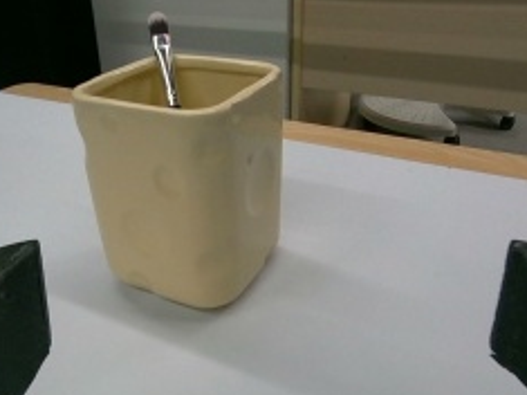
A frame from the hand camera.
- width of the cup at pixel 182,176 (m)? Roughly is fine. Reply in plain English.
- The cup at pixel 182,176 is roughly 0.09 m across.
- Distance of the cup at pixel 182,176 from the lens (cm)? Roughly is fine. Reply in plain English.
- The depth of the cup at pixel 182,176 is 20 cm.
